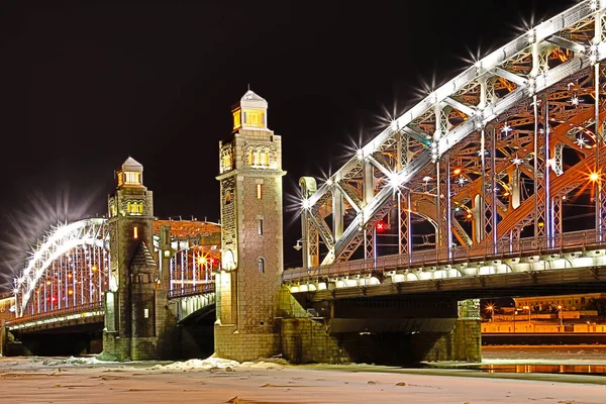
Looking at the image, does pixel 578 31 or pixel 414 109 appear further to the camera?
pixel 414 109

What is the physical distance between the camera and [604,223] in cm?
6125

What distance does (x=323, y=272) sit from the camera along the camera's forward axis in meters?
79.2

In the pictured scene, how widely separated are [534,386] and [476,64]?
70.2 feet

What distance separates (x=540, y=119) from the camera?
2717 inches

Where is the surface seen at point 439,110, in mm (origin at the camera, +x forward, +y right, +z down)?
(71062, 7641, -5103)

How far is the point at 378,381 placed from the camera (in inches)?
2283

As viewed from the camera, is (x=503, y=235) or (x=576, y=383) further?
(x=503, y=235)

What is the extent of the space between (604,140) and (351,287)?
18.7 metres

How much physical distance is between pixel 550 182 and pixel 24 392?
2994cm

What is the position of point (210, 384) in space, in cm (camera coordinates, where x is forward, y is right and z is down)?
(5816, -422, 833)

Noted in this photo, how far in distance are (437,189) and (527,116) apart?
6552 millimetres

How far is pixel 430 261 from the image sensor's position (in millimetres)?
67500

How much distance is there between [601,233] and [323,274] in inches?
1072

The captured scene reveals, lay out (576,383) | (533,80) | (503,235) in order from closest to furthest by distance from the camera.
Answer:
(576,383) < (533,80) < (503,235)

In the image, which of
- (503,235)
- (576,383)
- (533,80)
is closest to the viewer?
(576,383)

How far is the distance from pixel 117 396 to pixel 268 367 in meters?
27.9

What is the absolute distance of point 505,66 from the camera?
65.8m

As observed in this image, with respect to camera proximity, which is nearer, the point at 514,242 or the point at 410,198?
the point at 514,242

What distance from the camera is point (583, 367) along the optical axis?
7594cm

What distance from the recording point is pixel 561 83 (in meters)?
61.7

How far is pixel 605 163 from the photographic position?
204 ft

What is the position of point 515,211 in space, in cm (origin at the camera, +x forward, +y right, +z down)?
(7244, 1210, 55)
